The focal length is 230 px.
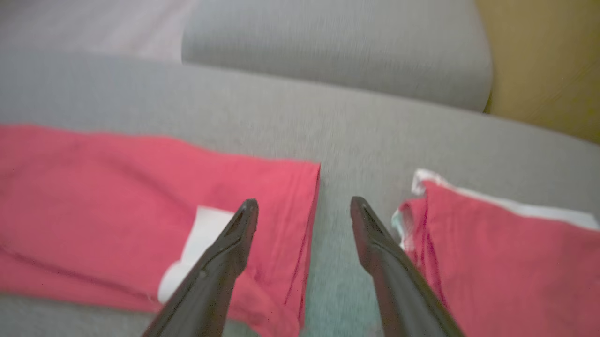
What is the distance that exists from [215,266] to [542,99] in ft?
1.564

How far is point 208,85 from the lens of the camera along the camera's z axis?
27.5 cm

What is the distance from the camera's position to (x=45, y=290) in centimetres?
14.9

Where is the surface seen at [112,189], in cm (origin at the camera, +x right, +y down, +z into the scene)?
(-15.0, 0.2, 18.2)

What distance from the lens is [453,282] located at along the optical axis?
0.115 m

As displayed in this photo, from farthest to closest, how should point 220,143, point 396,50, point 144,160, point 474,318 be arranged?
point 396,50 > point 220,143 > point 144,160 > point 474,318

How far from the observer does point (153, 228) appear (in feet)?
0.535

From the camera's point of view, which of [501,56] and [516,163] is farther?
[501,56]

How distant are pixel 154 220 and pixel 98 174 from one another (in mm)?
75

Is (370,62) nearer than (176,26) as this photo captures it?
Yes

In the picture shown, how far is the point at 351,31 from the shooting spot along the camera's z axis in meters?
0.361

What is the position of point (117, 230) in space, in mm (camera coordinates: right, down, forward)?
(-131, 31, 163)

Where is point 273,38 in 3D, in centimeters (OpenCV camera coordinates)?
(-4.3, -24.1, 37.0)

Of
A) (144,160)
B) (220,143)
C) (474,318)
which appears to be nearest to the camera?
(474,318)

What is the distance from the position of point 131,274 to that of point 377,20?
0.455 metres

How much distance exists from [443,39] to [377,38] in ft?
0.348

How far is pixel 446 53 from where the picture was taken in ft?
1.152

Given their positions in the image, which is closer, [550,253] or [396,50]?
[550,253]

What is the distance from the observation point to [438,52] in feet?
1.150

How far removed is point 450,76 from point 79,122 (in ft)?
1.614

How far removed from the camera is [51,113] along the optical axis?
248mm

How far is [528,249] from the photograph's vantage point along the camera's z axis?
0.458 ft

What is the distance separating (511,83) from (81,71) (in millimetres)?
634
